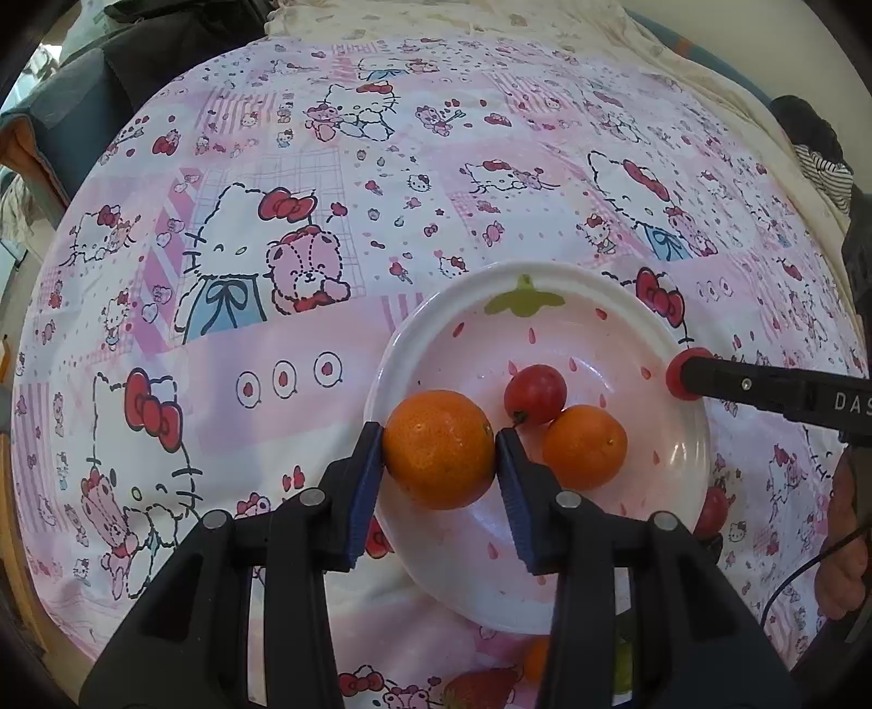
Query: Along the viewing direction, how far away is the small red tomato? Tell me briefly.
Result: 15.2 cm from the camera.
Query: need width of the small red tomato
Tell me briefly.
Result: About 3.2 cm.
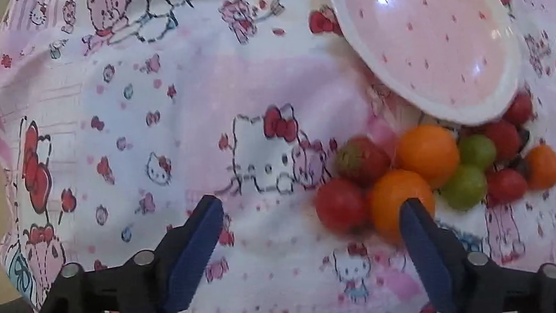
Query: Along the viewing direction, how far away is the pink strawberry-pattern plate? Tell me briefly.
Result: 19.7 cm from the camera.
Query: need width of the strawberry
Tell me briefly.
Result: About 2.9 cm.
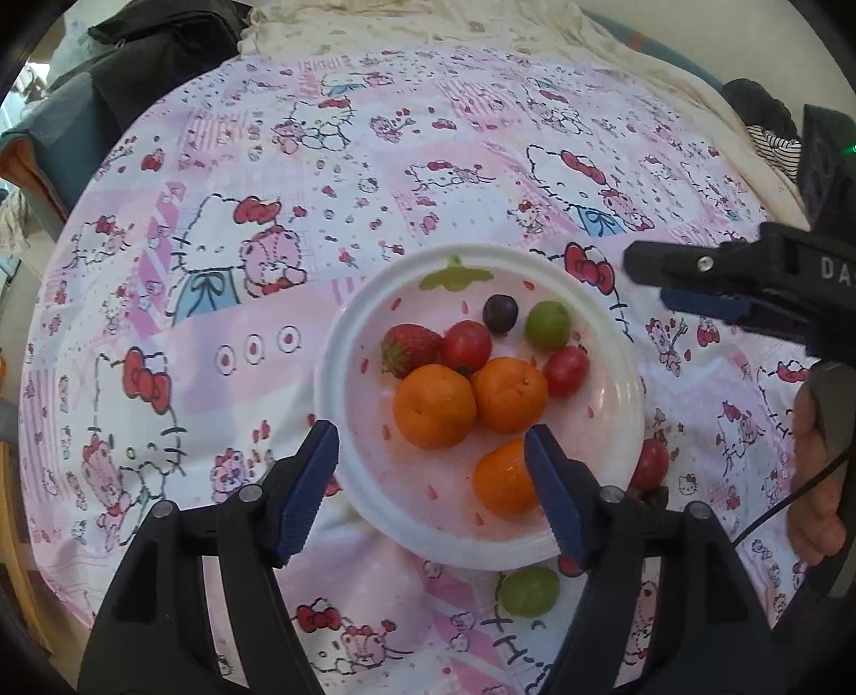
Query: Along the viewing direction, how far away is the pink cartoon-cat cloth? Tell me briefly.
Result: 18.3 cm from the camera.
Query: need width of the dark grape at pixel (501, 313)
Tell me briefly.
Result: About 2.3 cm.
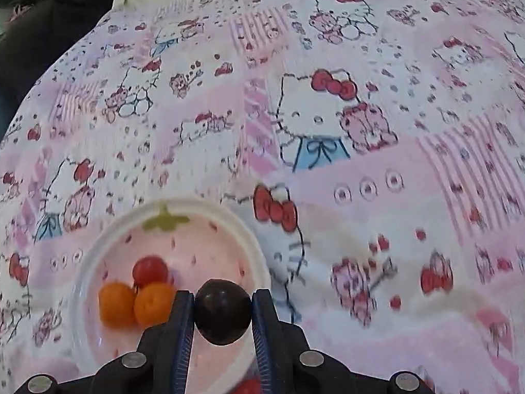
Query: Along the viewing direction, how far away is the dark purple grape? Tell me briefly.
Result: 11.6 cm from the camera.
Query: need width of the dark purple grape
Tell me briefly.
Result: About 2.5 cm.
